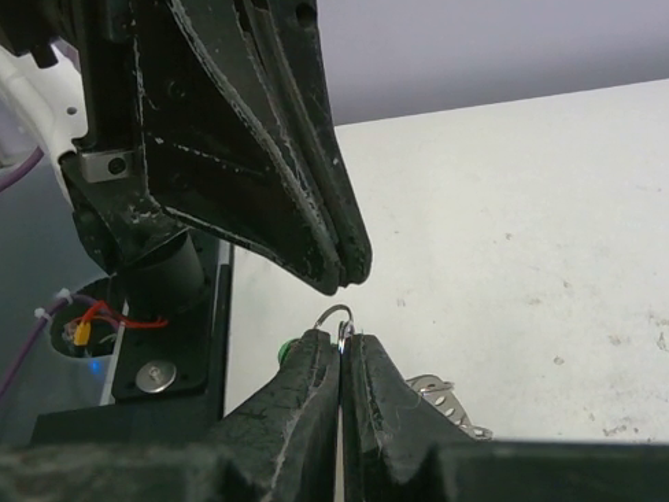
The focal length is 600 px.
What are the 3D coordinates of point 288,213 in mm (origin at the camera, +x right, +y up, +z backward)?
(-12, 10, -166)

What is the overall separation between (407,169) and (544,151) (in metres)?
0.142

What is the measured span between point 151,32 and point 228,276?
14.25 inches

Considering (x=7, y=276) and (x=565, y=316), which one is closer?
(x=565, y=316)

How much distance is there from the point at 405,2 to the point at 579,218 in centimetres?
30.4

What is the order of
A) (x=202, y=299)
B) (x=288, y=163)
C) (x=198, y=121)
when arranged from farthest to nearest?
(x=202, y=299), (x=198, y=121), (x=288, y=163)

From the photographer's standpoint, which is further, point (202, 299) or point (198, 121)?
point (202, 299)

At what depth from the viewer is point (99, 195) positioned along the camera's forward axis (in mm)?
384

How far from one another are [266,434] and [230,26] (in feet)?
0.385

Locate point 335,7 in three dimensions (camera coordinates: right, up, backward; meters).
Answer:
(0.001, 0.261, -0.649)

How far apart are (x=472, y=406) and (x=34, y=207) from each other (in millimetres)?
496

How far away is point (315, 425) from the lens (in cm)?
8.9

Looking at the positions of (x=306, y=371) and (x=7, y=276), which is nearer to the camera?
(x=306, y=371)

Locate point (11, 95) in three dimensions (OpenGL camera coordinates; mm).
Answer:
(-226, 109, -426)

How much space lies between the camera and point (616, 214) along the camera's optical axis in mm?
522

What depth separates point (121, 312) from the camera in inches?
18.92

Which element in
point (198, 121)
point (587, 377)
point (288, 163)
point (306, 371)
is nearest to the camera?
point (306, 371)

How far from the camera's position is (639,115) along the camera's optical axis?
634 millimetres

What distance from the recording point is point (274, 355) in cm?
45.3

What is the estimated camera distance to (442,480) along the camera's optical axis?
1.43 inches

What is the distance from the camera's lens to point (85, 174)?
1.249 feet

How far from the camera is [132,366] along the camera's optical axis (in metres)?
0.449

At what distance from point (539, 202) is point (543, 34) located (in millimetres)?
248
